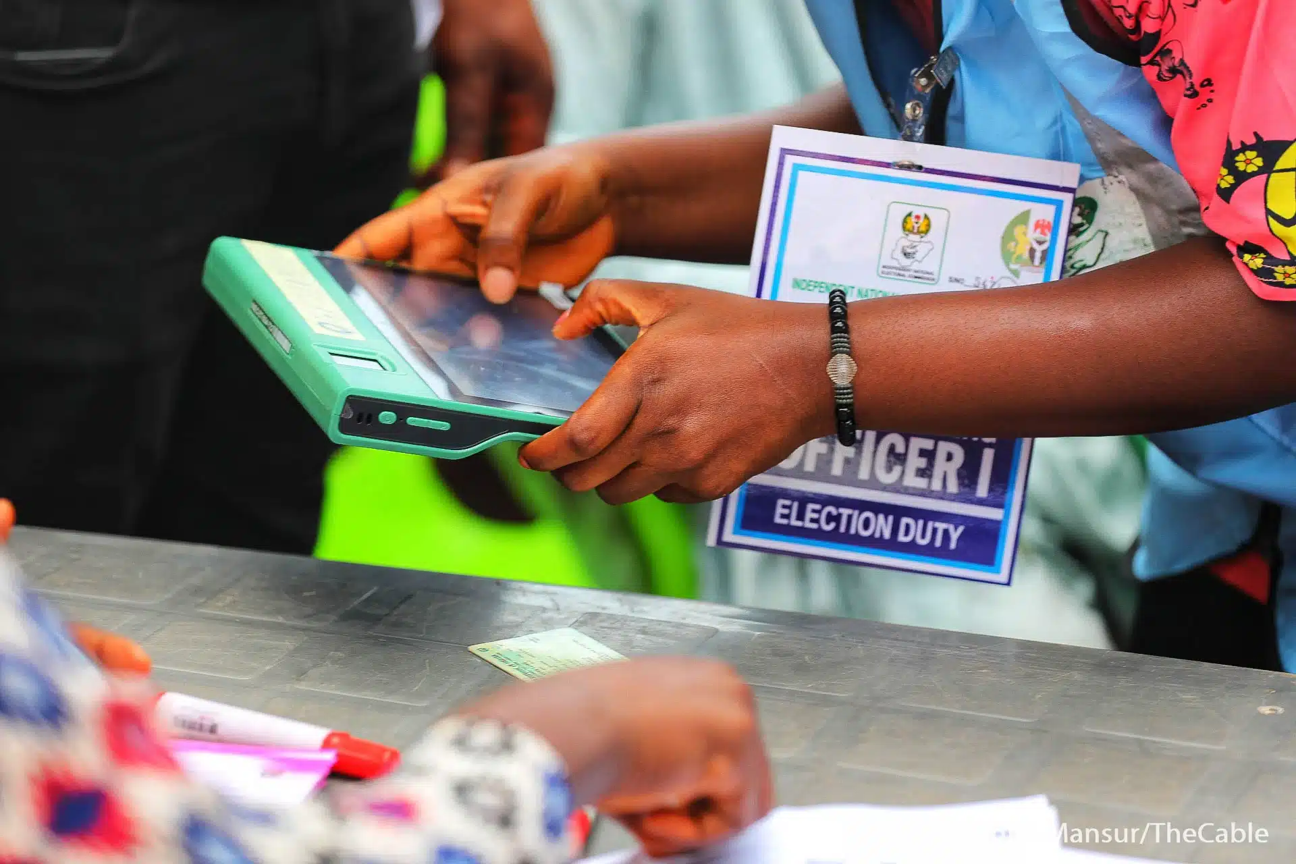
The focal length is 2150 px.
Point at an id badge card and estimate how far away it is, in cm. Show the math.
Position in the image: (887, 256)
Edges: (879, 566), (914, 143)
Span in pixels = sqrt((914 - 879)^2 + (566 - 143)^2) = 424 px
Physical span ≈ 22.0 cm
Distance = focal length * physical span / span in pixels = 2150 * 22.0 / 424 = 111.6 cm
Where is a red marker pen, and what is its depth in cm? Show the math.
Position in the image: (271, 735)
Edges: (157, 709), (398, 761)
Span in pixels = sqrt((398 - 157)^2 + (761 - 709)^2) = 247 px
Physical span ≈ 10.4 cm
Distance = focal length * physical span / span in pixels = 2150 * 10.4 / 247 = 90.5 cm
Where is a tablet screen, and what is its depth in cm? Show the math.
Position in the image: (478, 338)
Edges: (320, 260), (598, 385)
Span in pixels = sqrt((598 - 320)^2 + (385 - 260)^2) = 305 px
Physical span ≈ 15.4 cm
Distance = focal length * physical span / span in pixels = 2150 * 15.4 / 305 = 108.6 cm
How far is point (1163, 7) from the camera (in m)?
0.948
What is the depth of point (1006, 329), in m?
1.004
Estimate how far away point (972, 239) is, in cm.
110.2
